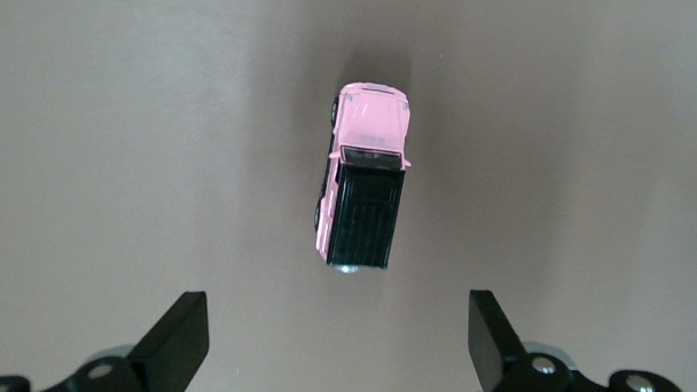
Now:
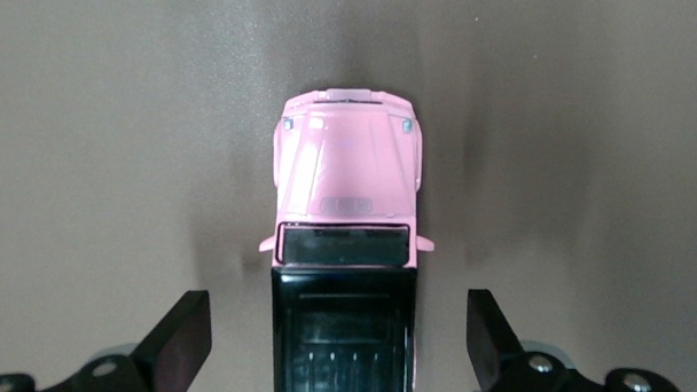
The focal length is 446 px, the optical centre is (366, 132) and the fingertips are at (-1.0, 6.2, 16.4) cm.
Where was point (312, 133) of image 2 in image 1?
[360, 104]
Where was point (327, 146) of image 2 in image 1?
[366, 111]
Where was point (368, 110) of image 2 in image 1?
[388, 96]
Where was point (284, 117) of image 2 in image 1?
[346, 94]
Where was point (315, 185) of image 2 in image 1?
[359, 129]
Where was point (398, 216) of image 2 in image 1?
[396, 148]
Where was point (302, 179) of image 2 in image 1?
[353, 126]
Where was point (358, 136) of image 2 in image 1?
[382, 108]
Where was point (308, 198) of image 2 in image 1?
[355, 135]
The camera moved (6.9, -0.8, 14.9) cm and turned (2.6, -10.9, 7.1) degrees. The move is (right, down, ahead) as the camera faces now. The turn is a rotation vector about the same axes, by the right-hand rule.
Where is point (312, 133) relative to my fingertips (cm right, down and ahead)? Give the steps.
Same point in image 1: (360, 104)
Lens distortion: small
Corrected for the turn = (360, 104) rotated by (-2.6, 10.9, -7.1) degrees = (443, 120)
Disparity in x = 443 - 312 = 131 px
Pixels from centre = 443 - 366 = 77 px
Depth = (focal length * move right - pixels from centre * move ahead) / disparity = (446 * 6.9 - 77 * 14.9) / 131 = (3077.4 - 1147.3) / 131 = 1930.1 / 131 = 14.7 cm
Right of the camera = (x - centre x) * depth / focal length = (312 - 366) * 14.7 / 446 = -1.8 cm
Down from the camera = (y - centre y) * depth / focal length = (133 - 132) * 14.7 / 446 = 0.0 cm
Offset = (right, down, depth) - fingertips = (-1.8, 0.0, 14.7) - (-1.0, 6.2, 16.4) = (-0.8, -6.2, -1.7) cm
Would closing now pinch that exact spot? no
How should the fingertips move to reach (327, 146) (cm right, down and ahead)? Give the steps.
Same point in image 1: (366, 111)
Lens distortion: small
Corrected for the turn = (366, 111) rotated by (-2.6, 10.9, -7.1) degrees = (450, 126)
Disparity in x = 450 - 327 = 123 px
Pixels from centre = 450 - 366 = 84 px
Depth = (focal length * move right - pixels from centre * move ahead) / disparity = (446 * 6.9 - 84 * 14.9) / 123 = (3077.4 - 1251.6) / 123 = 1825.8 / 123 = 14.8 cm
Right of the camera = (x - centre x) * depth / focal length = (327 - 366) * 14.8 / 446 = -1.3 cm
Down from the camera = (y - centre y) * depth / focal length = (146 - 132) * 14.8 / 446 = 0.5 cm
Offset = (right, down, depth) - fingertips = (-1.3, 0.5, 14.8) - (-1.0, 6.2, 16.4) = (-0.3, -5.7, -1.6) cm
Would closing now pinch that exact spot? no
